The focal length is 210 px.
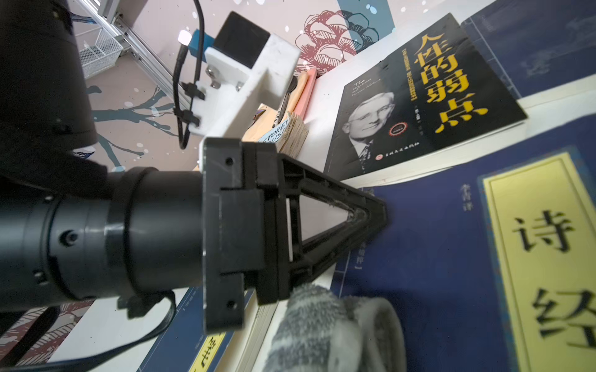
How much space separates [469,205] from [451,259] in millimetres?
28

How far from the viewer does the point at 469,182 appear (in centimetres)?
10.7

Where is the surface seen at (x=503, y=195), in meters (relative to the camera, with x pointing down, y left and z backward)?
(0.001, -0.091, -0.092)

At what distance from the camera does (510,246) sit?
0.079 m

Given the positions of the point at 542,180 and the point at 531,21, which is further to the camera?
the point at 531,21

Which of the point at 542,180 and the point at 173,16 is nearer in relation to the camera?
the point at 542,180

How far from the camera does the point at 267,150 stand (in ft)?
0.322

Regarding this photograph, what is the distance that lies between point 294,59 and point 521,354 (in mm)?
170

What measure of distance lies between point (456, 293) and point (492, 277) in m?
0.013

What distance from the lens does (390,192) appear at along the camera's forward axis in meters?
0.139

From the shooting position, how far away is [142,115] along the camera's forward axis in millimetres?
672

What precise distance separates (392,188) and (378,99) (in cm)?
12.5

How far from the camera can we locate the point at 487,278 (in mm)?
79

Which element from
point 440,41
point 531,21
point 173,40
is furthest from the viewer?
point 173,40

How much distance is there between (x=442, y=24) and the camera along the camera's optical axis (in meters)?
0.230

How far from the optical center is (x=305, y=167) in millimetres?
111

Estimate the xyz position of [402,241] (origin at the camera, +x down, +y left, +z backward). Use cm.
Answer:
(2.5, -5.9, -11.6)

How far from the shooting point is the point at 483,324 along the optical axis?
0.238 feet

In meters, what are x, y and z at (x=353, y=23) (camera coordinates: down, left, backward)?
(-0.316, -0.111, -0.415)

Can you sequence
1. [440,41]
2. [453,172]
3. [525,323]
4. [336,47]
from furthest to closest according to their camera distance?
[336,47], [440,41], [453,172], [525,323]

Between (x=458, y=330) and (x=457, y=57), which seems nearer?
(x=458, y=330)

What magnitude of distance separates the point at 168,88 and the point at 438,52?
0.805 meters

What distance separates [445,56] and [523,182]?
15.8 centimetres
